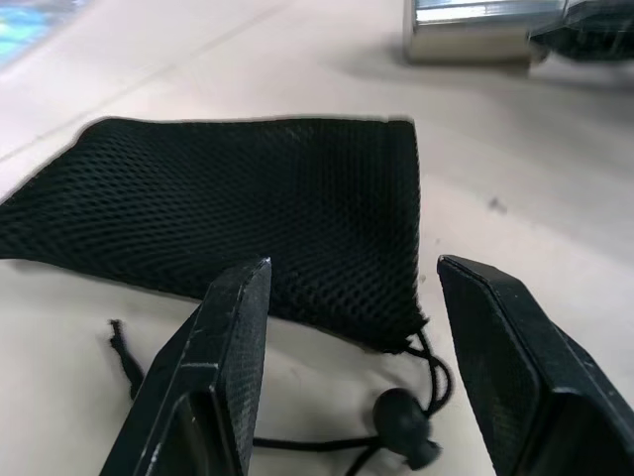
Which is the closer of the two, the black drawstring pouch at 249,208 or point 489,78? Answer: black drawstring pouch at 249,208
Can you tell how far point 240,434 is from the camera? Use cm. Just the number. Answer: 6.7
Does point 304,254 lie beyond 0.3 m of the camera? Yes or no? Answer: no
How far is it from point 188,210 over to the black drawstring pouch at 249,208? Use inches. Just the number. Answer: 0.9
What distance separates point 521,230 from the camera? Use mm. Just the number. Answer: 145
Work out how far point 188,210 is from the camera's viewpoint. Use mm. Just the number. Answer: 144
